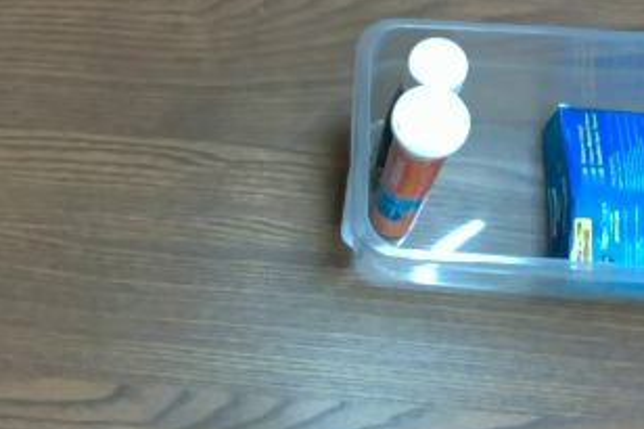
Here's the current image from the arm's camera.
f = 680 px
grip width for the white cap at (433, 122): 3.4 cm
